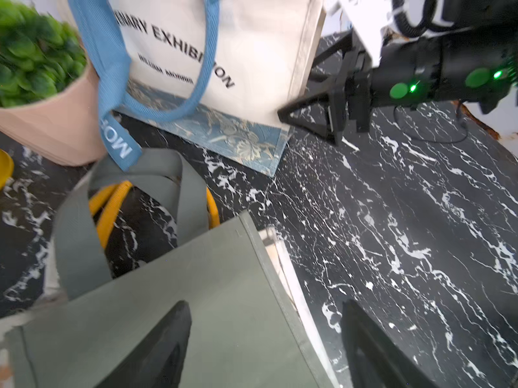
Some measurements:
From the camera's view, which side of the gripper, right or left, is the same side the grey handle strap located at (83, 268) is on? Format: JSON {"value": "left"}
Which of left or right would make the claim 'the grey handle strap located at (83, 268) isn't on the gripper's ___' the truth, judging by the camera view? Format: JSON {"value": "right"}
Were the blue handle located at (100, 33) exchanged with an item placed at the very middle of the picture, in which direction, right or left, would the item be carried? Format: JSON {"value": "left"}
